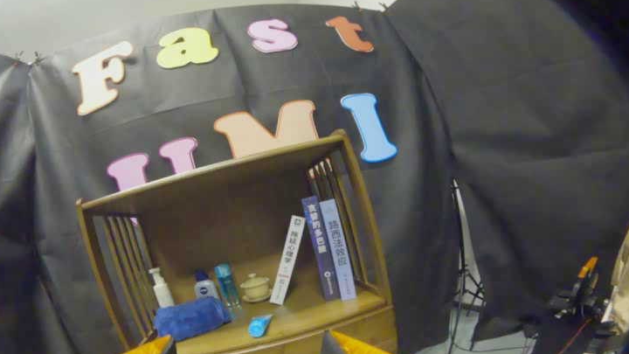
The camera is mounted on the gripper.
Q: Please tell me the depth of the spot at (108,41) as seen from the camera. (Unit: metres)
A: 0.823
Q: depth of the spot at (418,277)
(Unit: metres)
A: 1.016
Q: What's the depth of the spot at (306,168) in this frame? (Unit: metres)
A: 0.811
